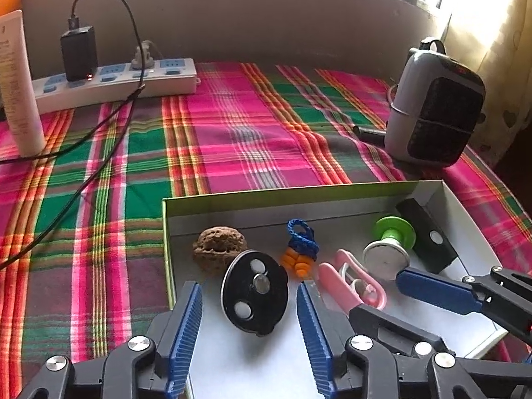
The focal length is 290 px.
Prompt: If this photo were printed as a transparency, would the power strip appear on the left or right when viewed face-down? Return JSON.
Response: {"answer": "right"}

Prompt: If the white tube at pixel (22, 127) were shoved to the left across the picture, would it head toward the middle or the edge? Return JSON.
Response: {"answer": "the edge"}

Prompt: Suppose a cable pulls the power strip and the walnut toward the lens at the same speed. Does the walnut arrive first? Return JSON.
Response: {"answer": "yes"}

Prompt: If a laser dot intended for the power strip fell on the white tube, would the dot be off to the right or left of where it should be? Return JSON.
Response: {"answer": "left"}

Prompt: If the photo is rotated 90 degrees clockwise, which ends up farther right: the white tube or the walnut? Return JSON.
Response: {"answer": "the white tube"}

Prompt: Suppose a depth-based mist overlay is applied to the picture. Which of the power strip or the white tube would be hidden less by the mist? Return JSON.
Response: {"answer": "the white tube"}

